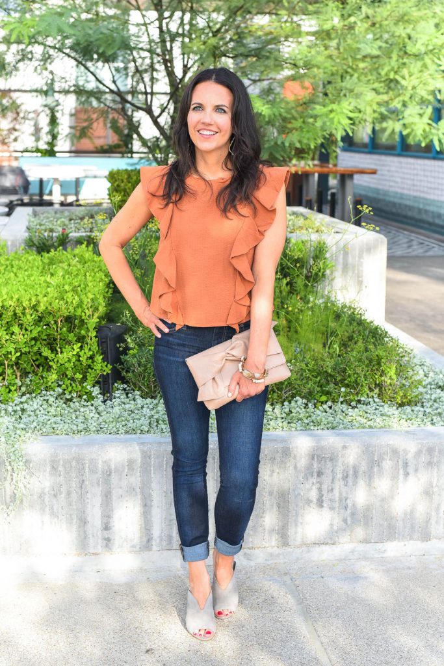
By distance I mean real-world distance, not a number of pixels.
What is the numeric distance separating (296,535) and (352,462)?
39cm

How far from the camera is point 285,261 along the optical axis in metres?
5.84

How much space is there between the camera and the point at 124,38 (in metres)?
6.65

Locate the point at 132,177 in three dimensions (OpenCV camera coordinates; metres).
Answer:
(-1.13, -1.96, 10.77)

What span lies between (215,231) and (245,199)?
5.7 inches

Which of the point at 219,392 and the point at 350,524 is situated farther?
the point at 350,524

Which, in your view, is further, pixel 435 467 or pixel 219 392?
pixel 435 467

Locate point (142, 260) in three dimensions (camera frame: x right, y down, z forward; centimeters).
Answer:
(-56, -50, 595)

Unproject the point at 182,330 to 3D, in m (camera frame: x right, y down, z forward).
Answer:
(-0.14, -0.01, 2.93)

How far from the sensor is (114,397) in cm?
428

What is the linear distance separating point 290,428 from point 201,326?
1.19 metres

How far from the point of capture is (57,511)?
140 inches

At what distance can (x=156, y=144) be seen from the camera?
372 inches

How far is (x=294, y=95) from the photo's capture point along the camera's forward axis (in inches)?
286

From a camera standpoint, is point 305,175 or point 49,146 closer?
point 305,175

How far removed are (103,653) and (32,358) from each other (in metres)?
1.72

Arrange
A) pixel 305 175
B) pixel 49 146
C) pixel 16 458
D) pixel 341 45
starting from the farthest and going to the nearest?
pixel 49 146
pixel 305 175
pixel 341 45
pixel 16 458

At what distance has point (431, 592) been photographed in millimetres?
3404

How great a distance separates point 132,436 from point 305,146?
4189 millimetres

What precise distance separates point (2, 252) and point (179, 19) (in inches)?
130

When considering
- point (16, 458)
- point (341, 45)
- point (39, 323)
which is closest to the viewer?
point (16, 458)

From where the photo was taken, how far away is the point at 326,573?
11.7 ft

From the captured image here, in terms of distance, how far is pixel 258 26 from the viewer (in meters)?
7.52
